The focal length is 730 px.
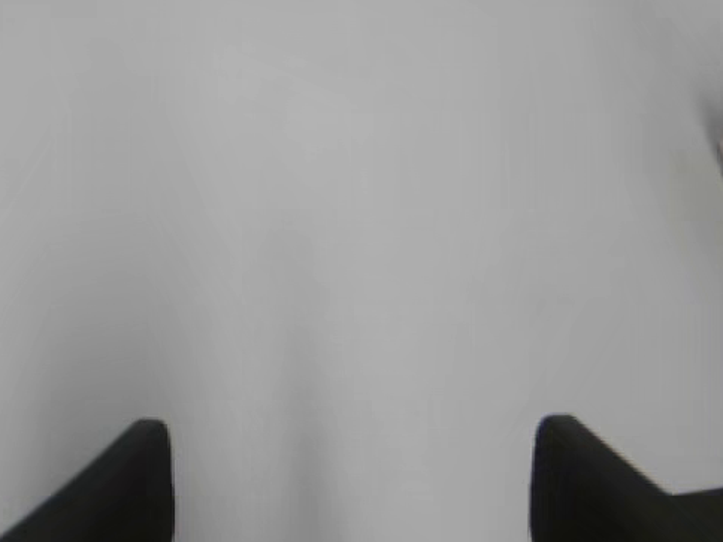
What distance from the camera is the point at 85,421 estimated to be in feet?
1.055

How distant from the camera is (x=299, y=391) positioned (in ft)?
1.092

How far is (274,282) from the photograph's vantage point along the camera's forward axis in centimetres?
35.6

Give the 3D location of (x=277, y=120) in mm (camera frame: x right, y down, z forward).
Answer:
(-46, -83, 400)

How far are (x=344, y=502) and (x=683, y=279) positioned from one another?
19.8 centimetres

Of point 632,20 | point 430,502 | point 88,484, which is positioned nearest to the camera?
point 88,484

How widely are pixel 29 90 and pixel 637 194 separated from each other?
0.332 metres

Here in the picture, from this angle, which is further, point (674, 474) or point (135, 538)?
point (674, 474)

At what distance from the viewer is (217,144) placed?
391 millimetres

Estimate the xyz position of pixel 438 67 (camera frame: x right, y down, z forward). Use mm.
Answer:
(44, -117, 423)

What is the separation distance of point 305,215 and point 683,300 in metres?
0.189

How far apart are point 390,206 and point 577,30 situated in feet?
0.556

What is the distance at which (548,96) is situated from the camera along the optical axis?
41.7 cm

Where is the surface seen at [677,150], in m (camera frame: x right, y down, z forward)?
(0.170, -0.065, 0.404)

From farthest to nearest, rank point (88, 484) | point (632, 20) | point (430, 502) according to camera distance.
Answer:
point (632, 20)
point (430, 502)
point (88, 484)

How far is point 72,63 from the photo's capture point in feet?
1.341

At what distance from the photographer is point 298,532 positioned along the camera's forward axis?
30.6 cm

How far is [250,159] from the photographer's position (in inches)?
15.26

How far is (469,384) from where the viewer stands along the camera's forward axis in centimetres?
33.9

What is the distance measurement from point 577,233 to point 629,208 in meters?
0.033

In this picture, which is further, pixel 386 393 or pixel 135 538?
pixel 386 393

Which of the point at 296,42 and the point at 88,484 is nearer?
the point at 88,484

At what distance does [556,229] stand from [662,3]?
0.181 meters
